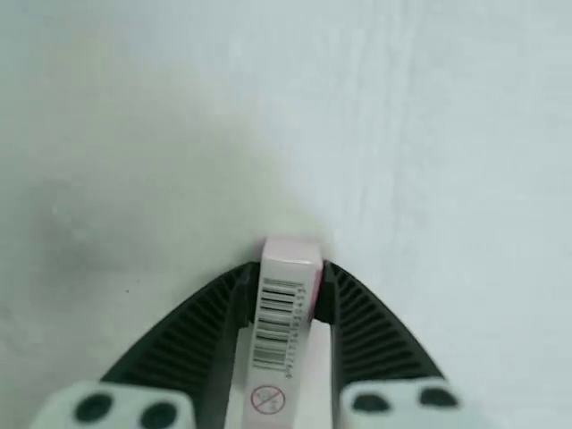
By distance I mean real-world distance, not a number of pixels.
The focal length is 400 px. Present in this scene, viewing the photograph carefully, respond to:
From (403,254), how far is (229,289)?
0.201 feet

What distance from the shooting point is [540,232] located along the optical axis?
135 mm

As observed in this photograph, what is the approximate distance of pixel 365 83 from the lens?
0.120 m

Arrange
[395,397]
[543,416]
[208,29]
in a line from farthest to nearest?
[543,416]
[208,29]
[395,397]

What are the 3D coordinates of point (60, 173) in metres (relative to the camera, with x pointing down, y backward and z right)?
(-0.011, -0.129, -0.070)

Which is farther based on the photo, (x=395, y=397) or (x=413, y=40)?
(x=413, y=40)

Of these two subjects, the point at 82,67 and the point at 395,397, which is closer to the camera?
the point at 395,397

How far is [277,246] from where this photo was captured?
0.133 meters

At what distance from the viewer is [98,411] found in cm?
7.4

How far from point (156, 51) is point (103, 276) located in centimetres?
7.9

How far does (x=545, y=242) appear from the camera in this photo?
0.448ft

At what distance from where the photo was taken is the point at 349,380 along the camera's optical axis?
0.278 feet

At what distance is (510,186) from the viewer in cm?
12.9

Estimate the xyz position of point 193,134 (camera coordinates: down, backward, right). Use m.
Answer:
(-0.023, -0.125, -0.027)

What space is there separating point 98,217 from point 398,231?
0.100 meters

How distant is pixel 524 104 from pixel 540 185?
0.027 metres

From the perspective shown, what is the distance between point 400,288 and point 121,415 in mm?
102

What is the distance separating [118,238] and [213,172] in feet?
0.136

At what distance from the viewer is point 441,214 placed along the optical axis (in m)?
0.133

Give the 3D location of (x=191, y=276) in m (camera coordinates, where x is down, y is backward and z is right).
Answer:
(0.024, -0.141, -0.031)

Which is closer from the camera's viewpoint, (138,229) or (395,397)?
(395,397)

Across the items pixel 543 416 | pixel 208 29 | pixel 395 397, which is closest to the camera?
pixel 395 397

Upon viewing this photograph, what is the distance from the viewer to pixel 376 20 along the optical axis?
0.381ft
